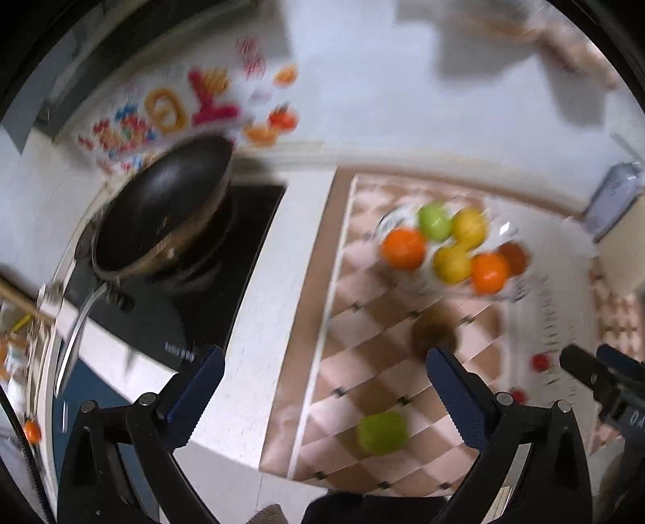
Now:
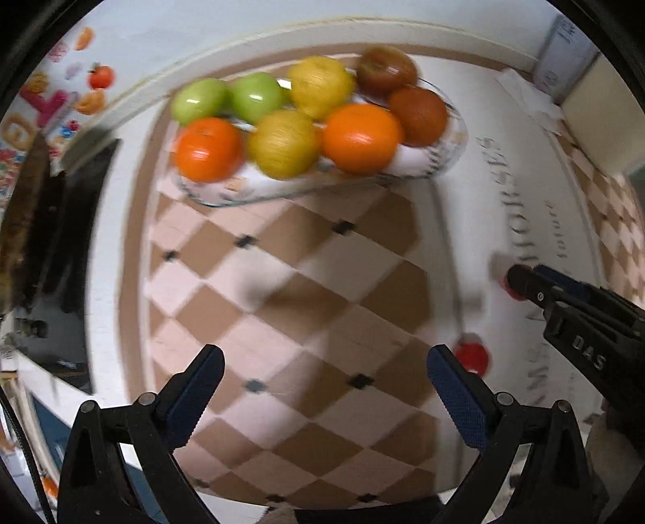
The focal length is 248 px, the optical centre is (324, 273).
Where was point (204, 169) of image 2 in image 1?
[403, 263]
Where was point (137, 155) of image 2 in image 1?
[311, 213]
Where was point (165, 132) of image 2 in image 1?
[340, 205]
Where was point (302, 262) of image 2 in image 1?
hidden
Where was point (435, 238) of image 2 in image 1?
[510, 332]
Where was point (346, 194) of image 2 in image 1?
[471, 300]
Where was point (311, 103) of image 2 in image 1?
[467, 242]
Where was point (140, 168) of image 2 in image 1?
[317, 227]
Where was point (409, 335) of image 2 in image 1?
[491, 382]
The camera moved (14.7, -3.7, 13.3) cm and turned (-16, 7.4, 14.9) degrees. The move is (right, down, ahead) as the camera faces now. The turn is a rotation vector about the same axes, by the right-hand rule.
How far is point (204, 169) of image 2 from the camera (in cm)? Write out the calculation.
Same point in image 1: (403, 263)
Lens distortion: too large to triangulate
Depth by eye ≈ 17.0 cm
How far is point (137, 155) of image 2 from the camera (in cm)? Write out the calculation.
Same point in image 1: (311, 213)
Lens distortion: too large to triangulate
Depth by eye ≈ 24.5 cm
